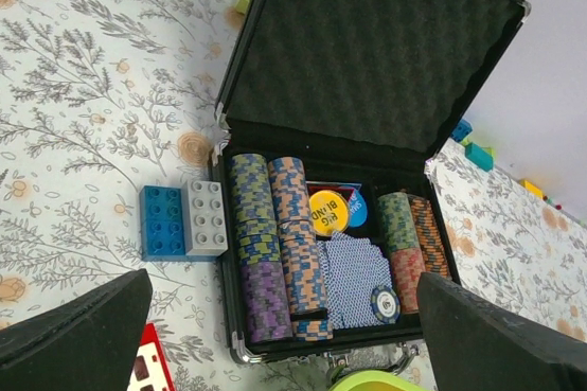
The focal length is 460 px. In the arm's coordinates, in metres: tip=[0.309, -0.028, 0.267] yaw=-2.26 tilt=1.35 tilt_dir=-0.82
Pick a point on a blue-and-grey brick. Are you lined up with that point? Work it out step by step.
Blue-and-grey brick: pixel (183, 220)
Spot straight below the gripper: (113, 371)
Error right in the picture ≈ 0.034 m
Error up in the picture ≈ 0.127 m
Picture right, in the arm's axes = (cos(yaw), sin(yaw)) = (cos(-2.26), sin(-2.26)) = (-0.636, -0.772)
Picture up, in the arm's axes = (-sin(yaw), cos(yaw)) = (0.772, -0.636)
Move = error right * picture right + error up * picture up = 0.034 * (-0.636, -0.772) + 0.127 * (0.772, -0.636) = (0.076, -0.107) m
Target = tip + move = (0.309, -0.028) + (0.076, -0.107) = (0.385, -0.135) m
Distance to move = sqrt(0.076^2 + (-0.107)^2) = 0.131 m
Lined up (within 0.02 m)? 0.131 >= 0.02, so no
